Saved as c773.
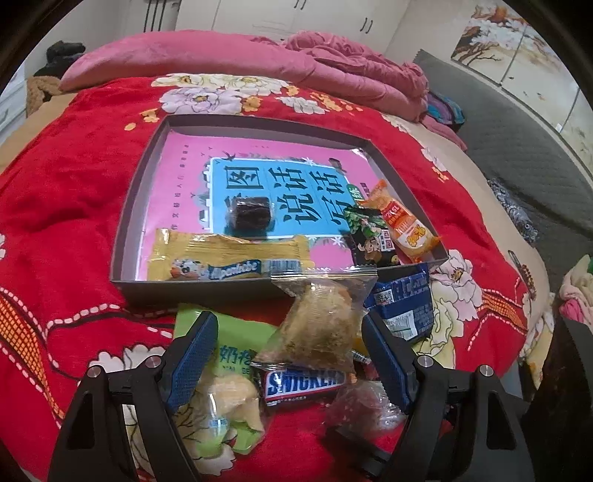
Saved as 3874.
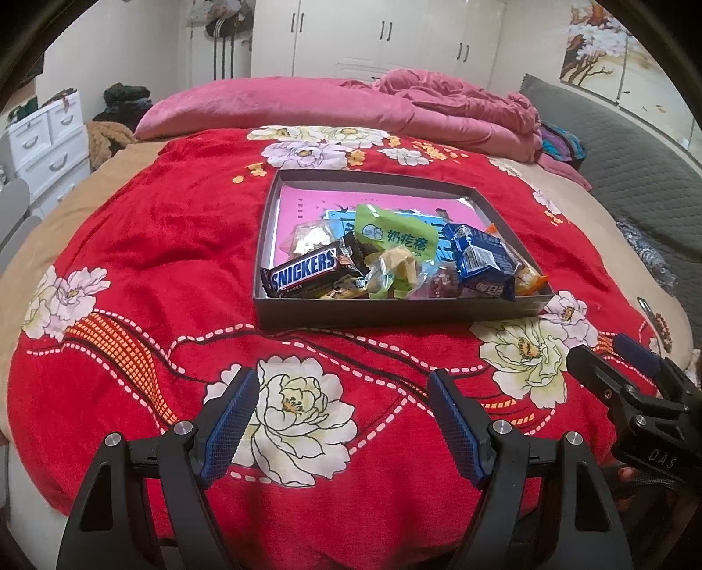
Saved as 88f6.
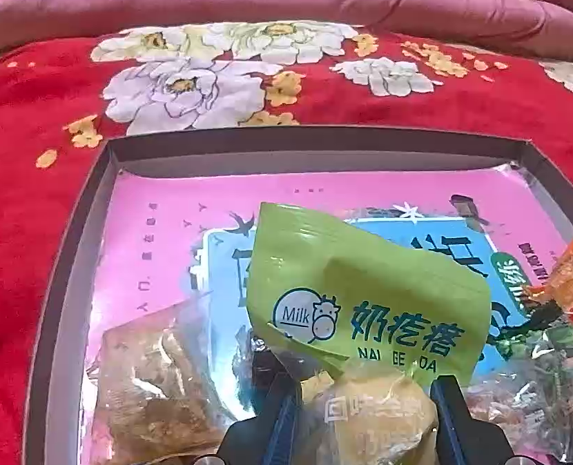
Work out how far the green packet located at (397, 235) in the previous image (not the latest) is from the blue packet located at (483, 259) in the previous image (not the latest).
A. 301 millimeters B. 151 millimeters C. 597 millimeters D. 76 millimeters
D.
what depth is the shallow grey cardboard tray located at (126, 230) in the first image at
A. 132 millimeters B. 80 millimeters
A.
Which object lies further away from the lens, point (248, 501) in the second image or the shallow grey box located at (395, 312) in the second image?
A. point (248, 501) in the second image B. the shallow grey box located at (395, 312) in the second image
B.
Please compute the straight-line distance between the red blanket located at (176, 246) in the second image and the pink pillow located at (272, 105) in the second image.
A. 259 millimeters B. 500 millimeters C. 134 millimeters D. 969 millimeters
B.
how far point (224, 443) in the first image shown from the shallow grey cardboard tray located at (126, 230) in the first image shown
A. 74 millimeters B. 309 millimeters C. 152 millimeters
C.
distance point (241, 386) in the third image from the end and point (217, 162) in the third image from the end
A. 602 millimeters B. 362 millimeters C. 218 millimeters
C.
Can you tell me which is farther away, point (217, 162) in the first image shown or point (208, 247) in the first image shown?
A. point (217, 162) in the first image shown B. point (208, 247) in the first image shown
A.
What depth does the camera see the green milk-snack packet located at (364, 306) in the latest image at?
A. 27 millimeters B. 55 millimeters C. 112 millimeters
C.
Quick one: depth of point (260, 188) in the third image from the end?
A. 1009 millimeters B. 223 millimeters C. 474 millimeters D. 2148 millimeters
B.
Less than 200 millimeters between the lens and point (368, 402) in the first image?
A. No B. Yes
B.
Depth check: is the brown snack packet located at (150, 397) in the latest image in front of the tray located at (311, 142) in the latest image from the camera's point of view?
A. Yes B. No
A.
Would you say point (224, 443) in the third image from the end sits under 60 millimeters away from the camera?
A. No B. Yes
A.
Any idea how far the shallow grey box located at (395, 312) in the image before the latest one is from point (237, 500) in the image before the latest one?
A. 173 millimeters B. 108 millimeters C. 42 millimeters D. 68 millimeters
A.
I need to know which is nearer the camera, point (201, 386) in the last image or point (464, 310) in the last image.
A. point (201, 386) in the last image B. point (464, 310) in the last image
B.
